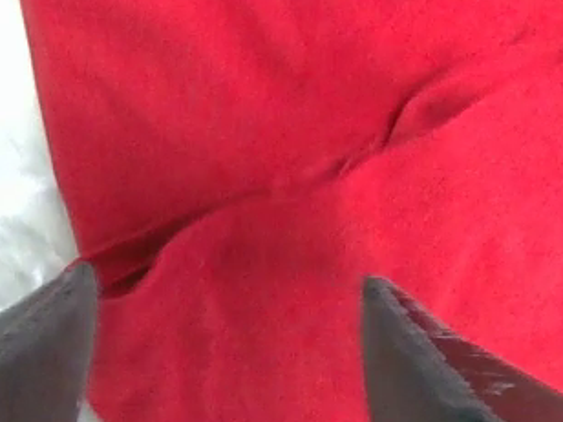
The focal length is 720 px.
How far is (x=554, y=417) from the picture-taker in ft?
0.258

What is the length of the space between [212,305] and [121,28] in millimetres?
96

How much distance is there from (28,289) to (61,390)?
4.31 inches

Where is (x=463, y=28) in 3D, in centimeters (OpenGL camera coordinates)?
(6.7, 6.7, -26.5)

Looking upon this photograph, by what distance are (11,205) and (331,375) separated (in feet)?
0.423

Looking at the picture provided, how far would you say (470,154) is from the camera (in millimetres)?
272

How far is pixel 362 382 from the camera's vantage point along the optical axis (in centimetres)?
27.2

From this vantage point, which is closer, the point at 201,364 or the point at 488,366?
the point at 488,366

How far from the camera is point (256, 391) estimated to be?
0.841 feet

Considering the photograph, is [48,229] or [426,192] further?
[426,192]

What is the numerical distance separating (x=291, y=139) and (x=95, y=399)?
0.357 ft

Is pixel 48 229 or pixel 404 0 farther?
pixel 404 0

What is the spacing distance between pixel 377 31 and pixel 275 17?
0.129 ft

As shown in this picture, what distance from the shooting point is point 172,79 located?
0.736 ft

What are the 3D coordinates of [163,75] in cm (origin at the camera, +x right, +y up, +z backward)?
(-3.7, 4.2, -22.3)

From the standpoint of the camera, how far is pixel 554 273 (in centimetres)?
29.7

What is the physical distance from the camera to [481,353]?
0.332 ft

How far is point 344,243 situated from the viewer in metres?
0.257

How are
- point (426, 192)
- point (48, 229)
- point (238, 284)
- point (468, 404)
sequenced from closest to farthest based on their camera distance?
1. point (468, 404)
2. point (48, 229)
3. point (238, 284)
4. point (426, 192)

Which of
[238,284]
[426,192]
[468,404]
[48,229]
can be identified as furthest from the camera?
[426,192]

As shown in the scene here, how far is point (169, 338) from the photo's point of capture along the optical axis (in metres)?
0.240

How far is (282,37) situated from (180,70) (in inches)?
1.45

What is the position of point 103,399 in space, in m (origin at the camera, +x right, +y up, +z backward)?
(-0.060, -0.063, -0.238)
